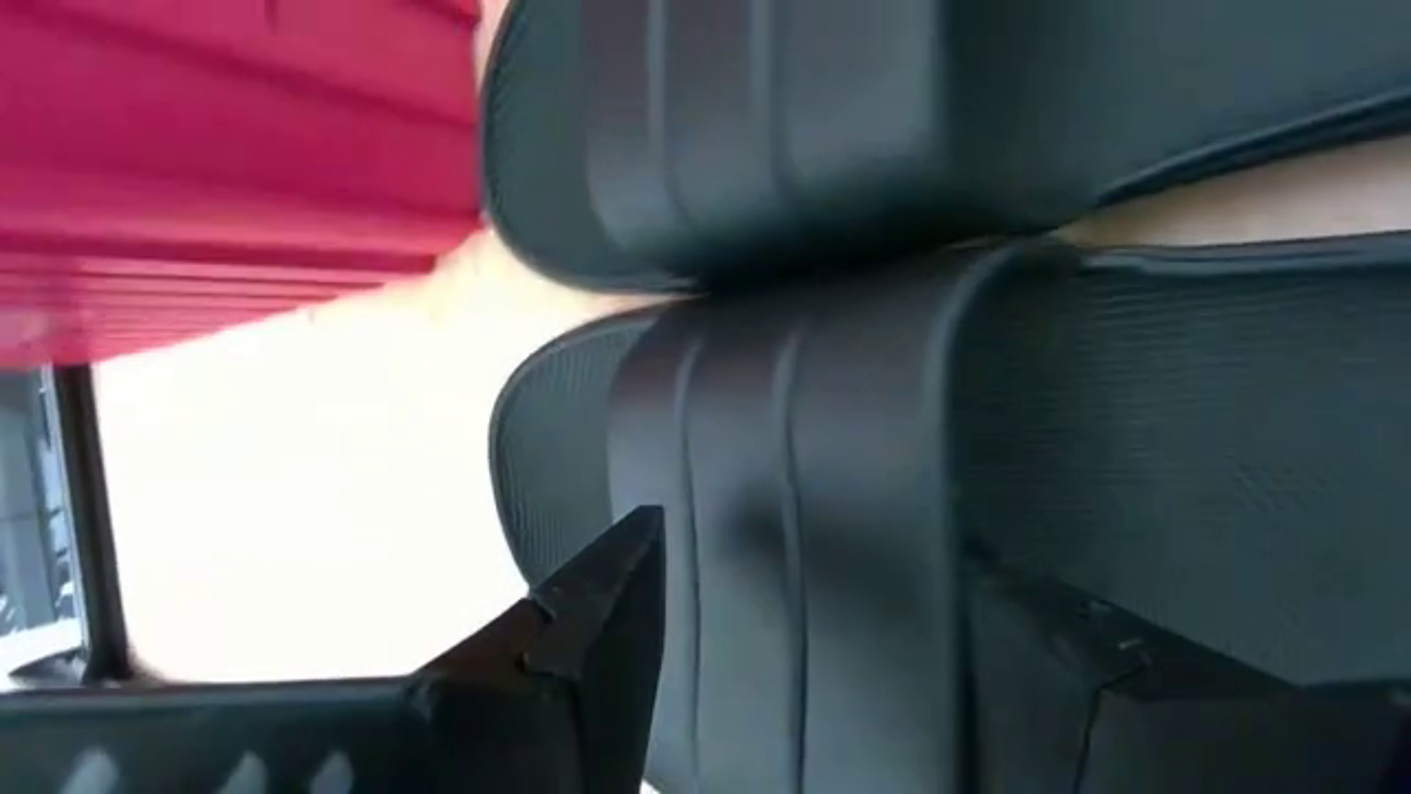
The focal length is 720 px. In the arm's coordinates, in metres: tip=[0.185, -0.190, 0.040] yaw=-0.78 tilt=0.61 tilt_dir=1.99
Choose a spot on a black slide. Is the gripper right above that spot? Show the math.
Black slide: at (849, 100)
Spot straight below the gripper: (780, 527)
Error right in the image: about 0.010 m
Error up in the image: about 0.062 m
Image right, in the arm's axes = (cos(yaw), sin(yaw)) = (cos(-0.78), sin(-0.78)) = (0.711, -0.703)
Image up, in the arm's axes = (-sin(yaw), cos(yaw)) = (0.703, 0.711)
Move = error right * image right + error up * image up = 0.010 * (0.711, -0.703) + 0.062 * (0.703, 0.711) = (0.051, 0.037) m
Target = tip + move = (0.185, -0.190) + (0.051, 0.037) = (0.236, -0.153) m
Length of the move = sqrt(0.051^2 + 0.037^2) = 0.063 m
Lined up (within 0.02 m)? 0.063 >= 0.02, so no
